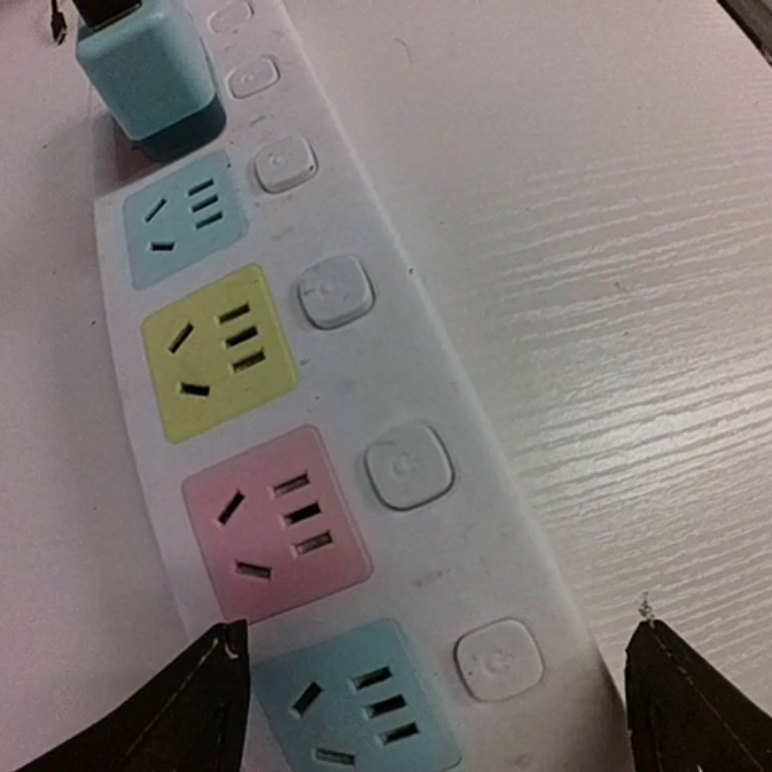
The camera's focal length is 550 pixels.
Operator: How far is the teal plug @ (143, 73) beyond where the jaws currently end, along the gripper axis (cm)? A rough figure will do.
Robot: 7 cm
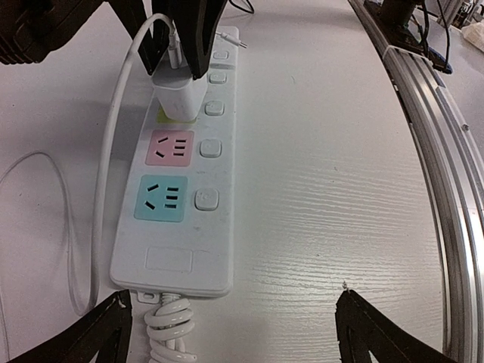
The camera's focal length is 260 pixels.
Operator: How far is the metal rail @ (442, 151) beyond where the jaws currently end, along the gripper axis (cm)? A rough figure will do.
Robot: 16 cm
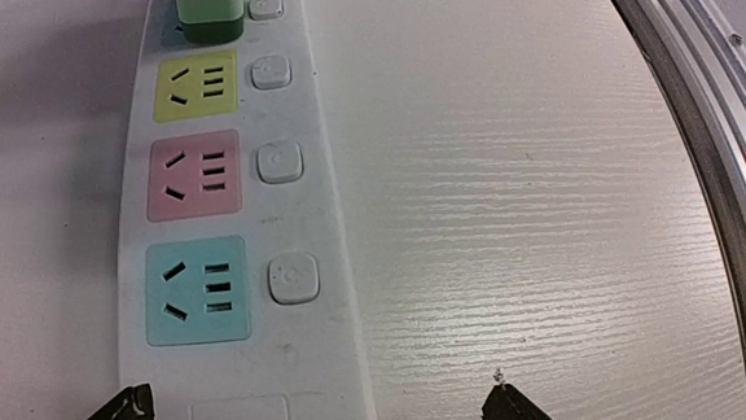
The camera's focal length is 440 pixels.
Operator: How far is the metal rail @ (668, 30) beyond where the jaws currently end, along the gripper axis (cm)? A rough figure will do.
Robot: 18 cm
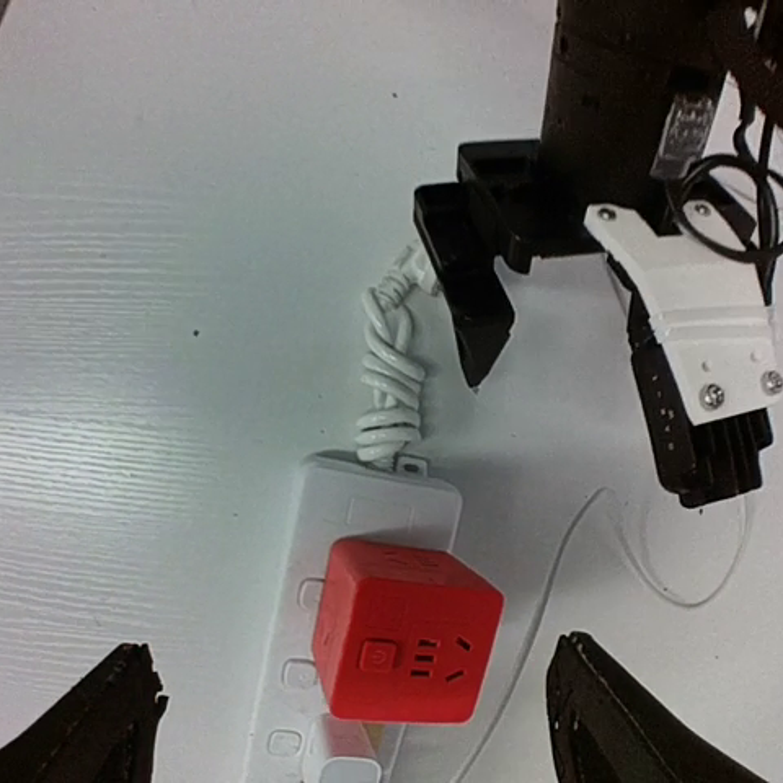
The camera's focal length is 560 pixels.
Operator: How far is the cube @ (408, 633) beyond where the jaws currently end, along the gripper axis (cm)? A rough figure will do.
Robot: 7 cm
